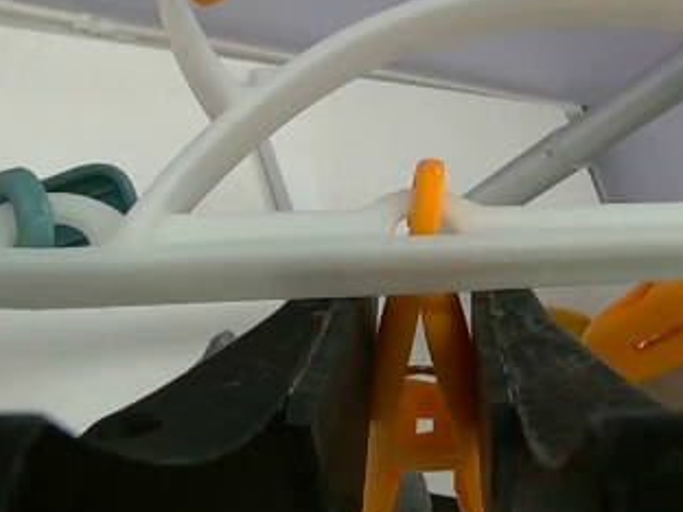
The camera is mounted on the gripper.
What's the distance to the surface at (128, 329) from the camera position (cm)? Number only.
53.4

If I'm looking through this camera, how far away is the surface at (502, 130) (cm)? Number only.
82.0

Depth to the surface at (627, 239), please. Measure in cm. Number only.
10.4

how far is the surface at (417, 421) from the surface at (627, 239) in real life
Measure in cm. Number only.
3.8

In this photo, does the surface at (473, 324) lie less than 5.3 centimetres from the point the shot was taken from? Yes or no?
No

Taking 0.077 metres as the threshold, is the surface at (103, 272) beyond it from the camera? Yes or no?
Yes

